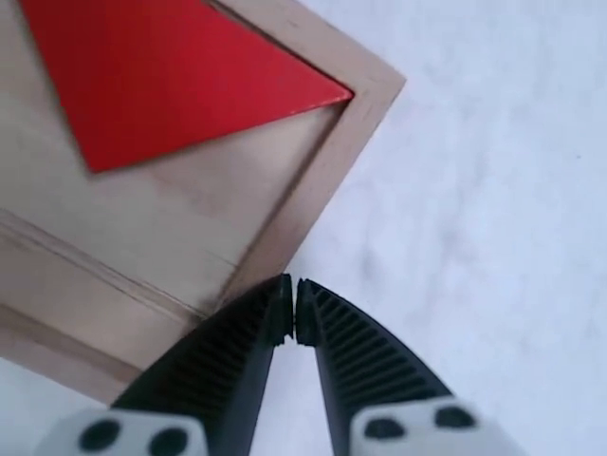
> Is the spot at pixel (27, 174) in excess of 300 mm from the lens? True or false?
False
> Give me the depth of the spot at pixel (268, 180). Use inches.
4.7 in
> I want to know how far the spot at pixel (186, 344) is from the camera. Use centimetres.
9.7 cm
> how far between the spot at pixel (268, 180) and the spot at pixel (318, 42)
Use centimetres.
3.8 cm
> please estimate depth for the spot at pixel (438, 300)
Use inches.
5.2 in
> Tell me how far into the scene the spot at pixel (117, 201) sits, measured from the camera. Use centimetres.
12.0 cm
